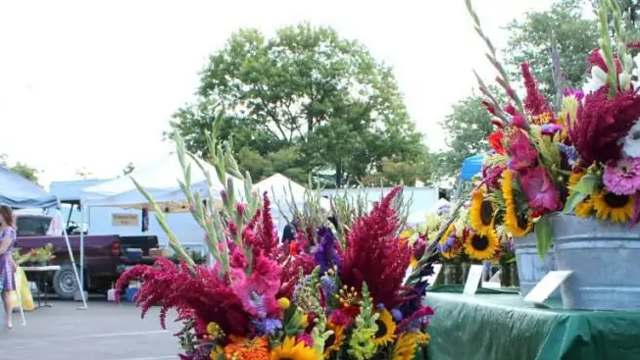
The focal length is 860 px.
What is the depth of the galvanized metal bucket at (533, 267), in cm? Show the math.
Edges: (514, 238), (560, 300)
Physical span ≈ 28.1 cm
Span in the image = √((560 − 514)² + (300 − 238)²) = 77 px
Distance from the camera = focal length × physical span / span in the image = 860 × 28.1 / 77 = 313.8 cm
